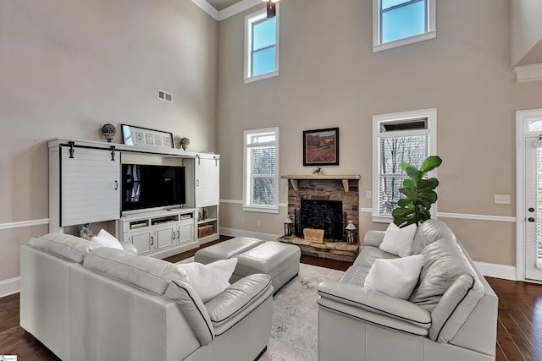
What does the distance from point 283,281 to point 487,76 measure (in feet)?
13.9

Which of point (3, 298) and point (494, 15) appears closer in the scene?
point (3, 298)

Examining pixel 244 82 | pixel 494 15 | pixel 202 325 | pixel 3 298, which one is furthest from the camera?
pixel 244 82

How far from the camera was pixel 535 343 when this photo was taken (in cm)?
220

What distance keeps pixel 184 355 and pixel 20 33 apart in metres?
4.42

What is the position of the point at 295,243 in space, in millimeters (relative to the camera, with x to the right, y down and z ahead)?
(468, 1231, 4777)

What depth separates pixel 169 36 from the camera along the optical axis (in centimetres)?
514

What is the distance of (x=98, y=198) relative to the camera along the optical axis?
11.9 ft

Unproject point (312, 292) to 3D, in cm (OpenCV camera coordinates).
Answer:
(52, 142, 311)

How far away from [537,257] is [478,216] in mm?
820

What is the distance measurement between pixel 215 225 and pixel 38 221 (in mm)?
3107

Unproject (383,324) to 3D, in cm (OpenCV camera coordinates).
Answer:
(70, 89, 153)

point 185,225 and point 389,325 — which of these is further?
point 185,225

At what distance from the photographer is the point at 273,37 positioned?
5707mm

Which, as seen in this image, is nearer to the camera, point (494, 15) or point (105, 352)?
point (105, 352)

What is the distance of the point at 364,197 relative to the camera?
180 inches

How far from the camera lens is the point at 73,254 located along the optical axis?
1779 millimetres

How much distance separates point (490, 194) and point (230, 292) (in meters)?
4.10

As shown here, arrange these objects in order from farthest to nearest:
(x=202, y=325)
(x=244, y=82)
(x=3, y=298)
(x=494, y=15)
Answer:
1. (x=244, y=82)
2. (x=494, y=15)
3. (x=3, y=298)
4. (x=202, y=325)

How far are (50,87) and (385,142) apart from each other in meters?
5.29

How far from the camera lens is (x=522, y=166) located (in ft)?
11.4

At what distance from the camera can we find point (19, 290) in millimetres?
3227

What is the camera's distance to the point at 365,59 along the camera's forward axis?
14.9 feet
